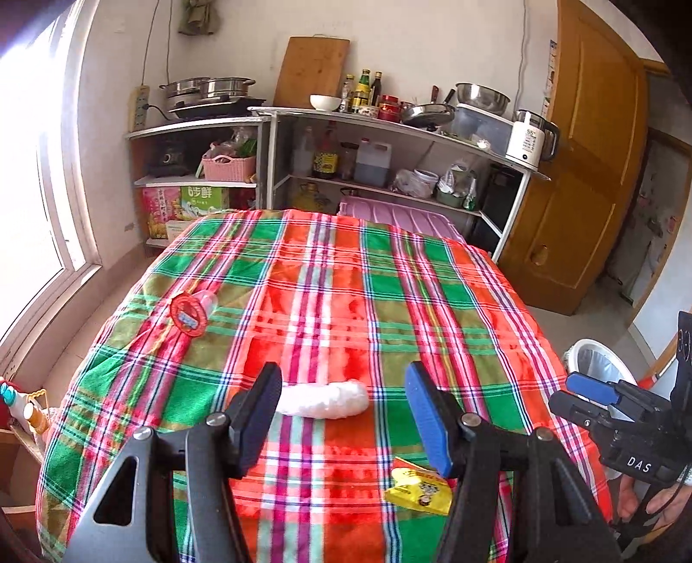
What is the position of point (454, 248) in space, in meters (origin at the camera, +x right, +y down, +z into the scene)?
(0.210, -0.092, 0.463)

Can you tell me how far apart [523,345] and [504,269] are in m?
1.10

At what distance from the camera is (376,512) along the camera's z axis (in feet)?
0.46

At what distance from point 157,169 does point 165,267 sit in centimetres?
104.2

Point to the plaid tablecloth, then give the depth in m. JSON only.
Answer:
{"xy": [346, 282], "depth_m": 0.347}

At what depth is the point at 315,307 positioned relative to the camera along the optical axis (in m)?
0.30

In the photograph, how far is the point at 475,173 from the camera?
1.13m

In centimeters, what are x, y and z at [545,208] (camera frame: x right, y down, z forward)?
(98.7, -43.5, 96.3)

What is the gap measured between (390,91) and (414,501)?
57.04 inches

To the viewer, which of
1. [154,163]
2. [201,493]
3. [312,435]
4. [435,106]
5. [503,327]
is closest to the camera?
[201,493]

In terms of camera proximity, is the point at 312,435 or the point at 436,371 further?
the point at 436,371

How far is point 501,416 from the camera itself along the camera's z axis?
21.3 centimetres

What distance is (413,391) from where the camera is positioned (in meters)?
0.10

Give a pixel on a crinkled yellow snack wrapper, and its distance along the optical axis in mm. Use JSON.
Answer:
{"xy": [418, 487], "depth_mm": 133}

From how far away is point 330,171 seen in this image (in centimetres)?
115.7

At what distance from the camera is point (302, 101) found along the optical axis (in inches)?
39.88

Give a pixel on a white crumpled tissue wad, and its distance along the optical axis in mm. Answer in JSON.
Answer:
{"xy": [322, 399], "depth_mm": 190}

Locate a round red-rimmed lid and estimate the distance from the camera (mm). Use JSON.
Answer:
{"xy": [188, 313], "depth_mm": 223}

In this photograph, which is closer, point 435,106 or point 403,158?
point 435,106

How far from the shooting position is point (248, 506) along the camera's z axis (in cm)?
13.1

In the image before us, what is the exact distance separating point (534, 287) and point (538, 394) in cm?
132.5
